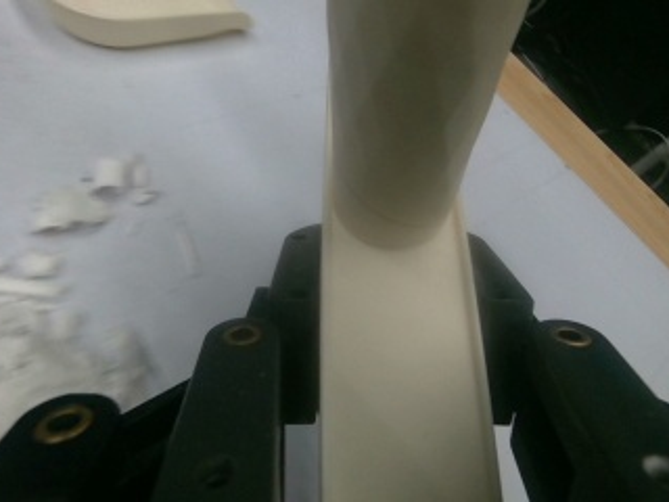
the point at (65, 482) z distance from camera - 51 millimetres.
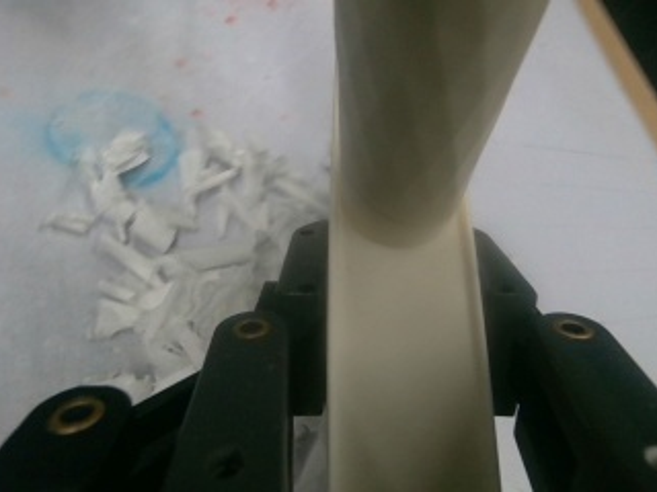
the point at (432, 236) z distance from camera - 88 millimetres.
